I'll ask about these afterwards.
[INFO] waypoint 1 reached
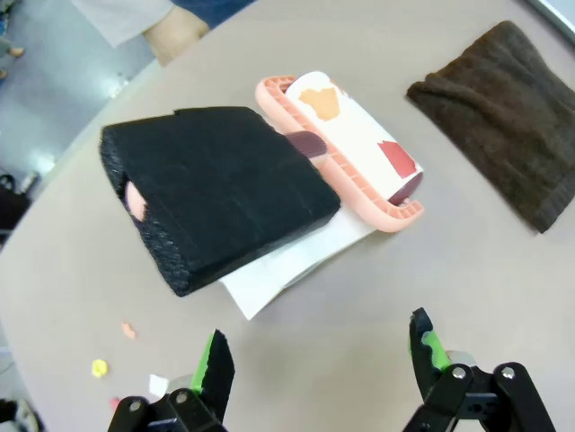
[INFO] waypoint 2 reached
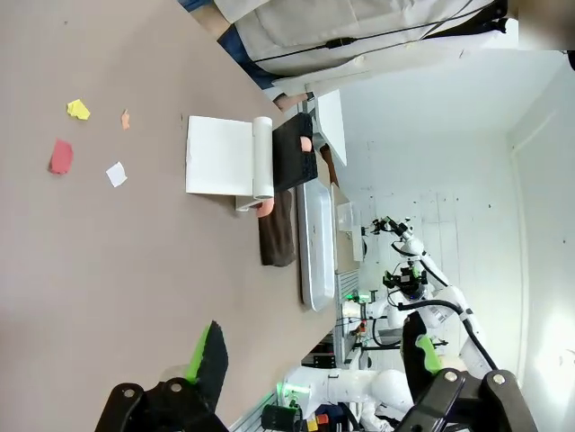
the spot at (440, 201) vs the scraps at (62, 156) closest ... the scraps at (62, 156)
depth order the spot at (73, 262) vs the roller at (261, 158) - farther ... the roller at (261, 158)
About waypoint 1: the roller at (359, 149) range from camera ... 0.19m
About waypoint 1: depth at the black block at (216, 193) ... 0.12m
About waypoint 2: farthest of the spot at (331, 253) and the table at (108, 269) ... the spot at (331, 253)
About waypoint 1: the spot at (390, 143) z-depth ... 0.19m
